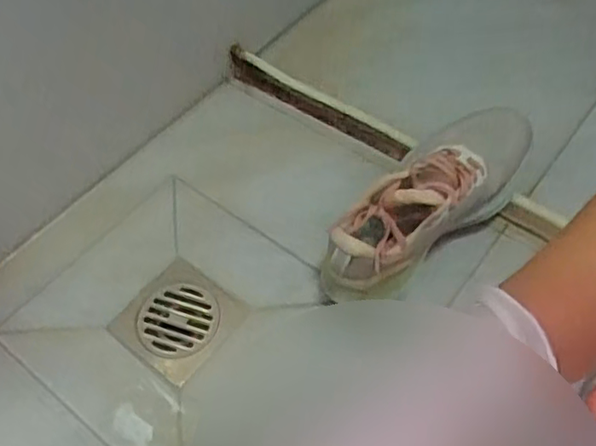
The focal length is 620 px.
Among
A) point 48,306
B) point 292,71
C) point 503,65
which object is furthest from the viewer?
point 292,71

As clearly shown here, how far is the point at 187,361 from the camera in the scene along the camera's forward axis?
565 millimetres

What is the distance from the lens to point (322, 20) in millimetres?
891

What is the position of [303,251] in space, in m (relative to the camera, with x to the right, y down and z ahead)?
(0.006, 0.029, 0.637)

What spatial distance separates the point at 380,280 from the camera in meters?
0.538

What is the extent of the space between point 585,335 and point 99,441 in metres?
0.405

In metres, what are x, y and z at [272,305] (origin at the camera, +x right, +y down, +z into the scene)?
(-0.025, 0.079, 0.594)

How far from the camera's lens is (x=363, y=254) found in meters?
0.521

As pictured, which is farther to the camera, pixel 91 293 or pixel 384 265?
pixel 91 293

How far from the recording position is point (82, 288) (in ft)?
1.985

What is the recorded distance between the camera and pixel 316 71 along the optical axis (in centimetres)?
109.5

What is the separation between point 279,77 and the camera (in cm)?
73.0

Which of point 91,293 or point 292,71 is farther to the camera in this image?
point 292,71

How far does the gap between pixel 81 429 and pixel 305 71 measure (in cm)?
75.2

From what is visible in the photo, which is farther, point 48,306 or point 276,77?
point 276,77

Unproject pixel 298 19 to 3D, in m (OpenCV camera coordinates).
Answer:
(0.000, -0.302, 0.916)

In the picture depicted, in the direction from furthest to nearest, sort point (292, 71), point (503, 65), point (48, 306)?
1. point (292, 71)
2. point (503, 65)
3. point (48, 306)

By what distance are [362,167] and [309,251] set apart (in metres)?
0.124

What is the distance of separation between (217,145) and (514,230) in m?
0.337

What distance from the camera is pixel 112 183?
71.7 centimetres

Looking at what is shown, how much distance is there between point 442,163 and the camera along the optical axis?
564 millimetres

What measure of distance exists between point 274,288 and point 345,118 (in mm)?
223

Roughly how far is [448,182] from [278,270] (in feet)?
0.626
